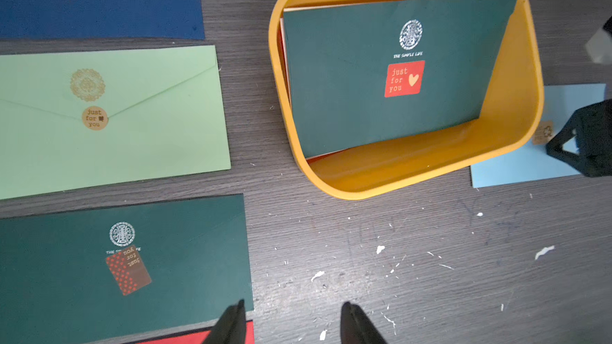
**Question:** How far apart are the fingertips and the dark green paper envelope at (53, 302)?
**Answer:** 227 mm

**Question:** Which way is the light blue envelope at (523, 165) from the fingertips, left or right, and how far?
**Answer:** right: 298 mm

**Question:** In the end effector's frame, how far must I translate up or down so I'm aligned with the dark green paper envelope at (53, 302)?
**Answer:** down: 81 mm

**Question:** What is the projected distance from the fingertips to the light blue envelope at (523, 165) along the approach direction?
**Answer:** 211 mm

